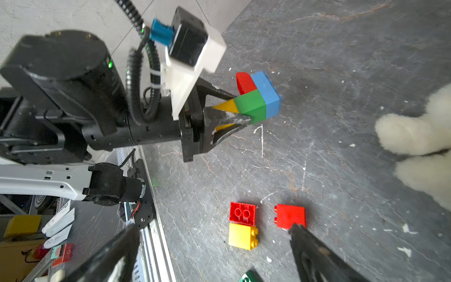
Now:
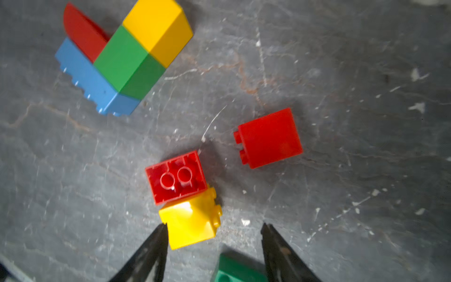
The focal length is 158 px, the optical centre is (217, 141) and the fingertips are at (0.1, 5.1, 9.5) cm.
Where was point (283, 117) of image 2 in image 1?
[300, 210]
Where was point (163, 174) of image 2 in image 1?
[237, 208]
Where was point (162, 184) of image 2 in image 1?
[234, 212]
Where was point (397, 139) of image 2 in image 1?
[385, 264]
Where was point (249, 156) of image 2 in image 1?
[279, 223]
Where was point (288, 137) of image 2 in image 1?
[303, 223]
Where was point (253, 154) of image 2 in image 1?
[283, 223]
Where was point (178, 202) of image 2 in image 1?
[239, 224]
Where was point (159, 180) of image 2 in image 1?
[234, 210]
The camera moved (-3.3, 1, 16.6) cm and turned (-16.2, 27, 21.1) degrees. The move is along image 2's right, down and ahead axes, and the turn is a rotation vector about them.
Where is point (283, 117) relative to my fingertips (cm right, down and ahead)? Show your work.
In image 1: (300, 210)
Lens distortion: small
With the camera's turn undone = (300, 210) rotated by (16.2, -27, -21.1) degrees = (226, 141)
Shift in x = 226 - 283 = -57 px
Pixels from centre = 226 - 217 = 9 px
Depth = (focal length · move right - pixels from centre · move ahead) / shift = (158 · (-3.3) - 9 · 16.6) / (-57) = (-521.4 - 149.4) / (-57) = -670.8 / (-57) = 11.8 cm
Right of the camera = (x - centre x) · depth / focal length = (283 - 217) · 11.8 / 158 = 4.9 cm
Down from the camera = (y - centre y) · depth / focal length = (117 - 141) · 11.8 / 158 = -1.8 cm
From the fingertips = (right, down, depth) - fingertips = (4.9, -1.8, 11.8) - (0.1, 5.1, 9.5) = (4.8, -6.9, 2.3) cm
Would the fingertips close on that exact spot? no
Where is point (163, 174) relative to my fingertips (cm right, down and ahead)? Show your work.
In image 1: (237, 208)
Lens distortion: small, but non-square pixels can throw off triangulation
Depth ≈ 13.4 cm
Right of the camera ≈ -4.6 cm
Down from the camera ≈ 2.6 cm
From the fingertips = (right, down, depth) - fingertips = (-4.6, 2.6, 13.4) - (0.1, 5.1, 9.5) = (-4.7, -2.5, 3.9) cm
Would the fingertips close on that exact spot? no
